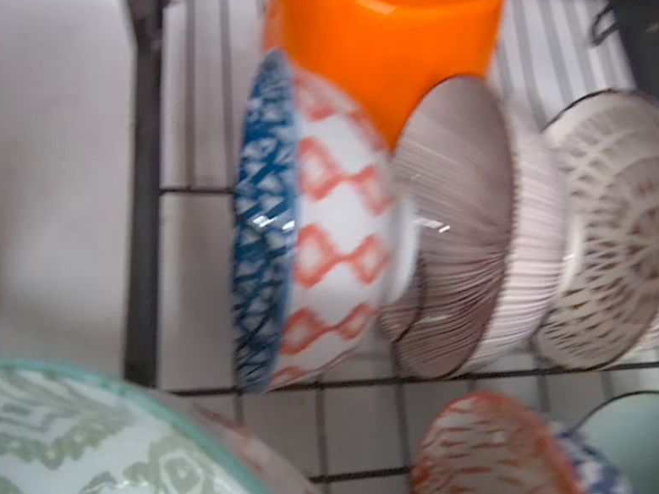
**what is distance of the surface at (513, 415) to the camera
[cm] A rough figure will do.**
I'd say 19 cm.

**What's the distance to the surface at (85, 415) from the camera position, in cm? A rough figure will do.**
Maybe 11 cm.

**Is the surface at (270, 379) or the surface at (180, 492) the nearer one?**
The surface at (180, 492).

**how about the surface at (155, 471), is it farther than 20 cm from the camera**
no

